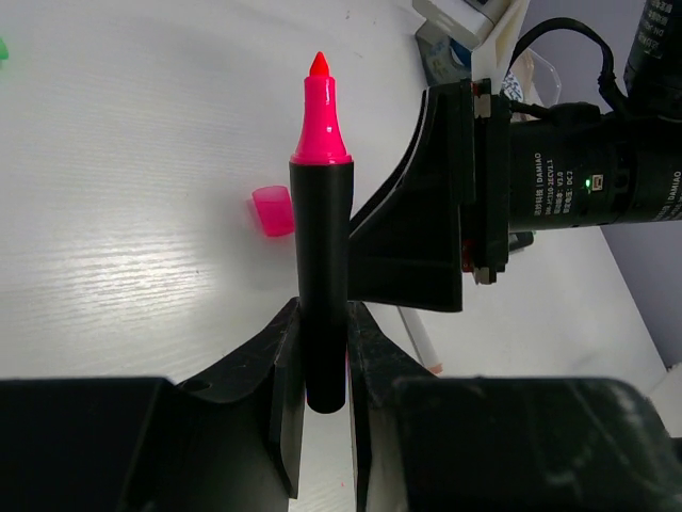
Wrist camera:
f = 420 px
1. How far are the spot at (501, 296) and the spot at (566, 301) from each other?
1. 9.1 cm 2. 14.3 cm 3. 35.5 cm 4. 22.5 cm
2
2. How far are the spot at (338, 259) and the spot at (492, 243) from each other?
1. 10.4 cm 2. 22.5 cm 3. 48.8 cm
1
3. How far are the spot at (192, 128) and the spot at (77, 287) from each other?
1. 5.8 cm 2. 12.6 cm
2
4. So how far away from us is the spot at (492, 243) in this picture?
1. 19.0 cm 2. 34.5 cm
1
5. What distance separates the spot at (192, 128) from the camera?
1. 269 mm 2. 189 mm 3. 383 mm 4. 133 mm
1
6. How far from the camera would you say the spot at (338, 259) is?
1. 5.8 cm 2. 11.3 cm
2
